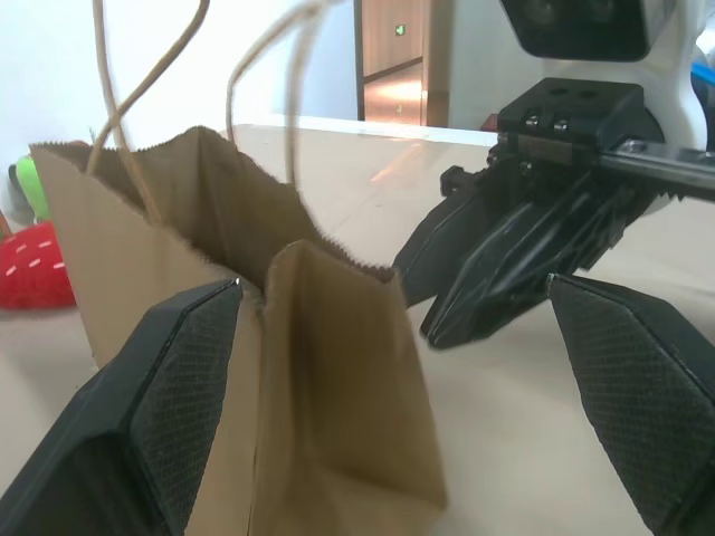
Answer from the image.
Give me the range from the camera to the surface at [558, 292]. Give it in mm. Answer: It's about 100 mm away.
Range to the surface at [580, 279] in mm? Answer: Approximately 93 mm.
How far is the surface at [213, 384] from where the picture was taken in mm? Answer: It's roughly 82 mm from the lens.
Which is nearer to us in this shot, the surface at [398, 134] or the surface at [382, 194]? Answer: The surface at [382, 194] is nearer.
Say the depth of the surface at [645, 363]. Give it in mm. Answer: Its depth is about 68 mm.
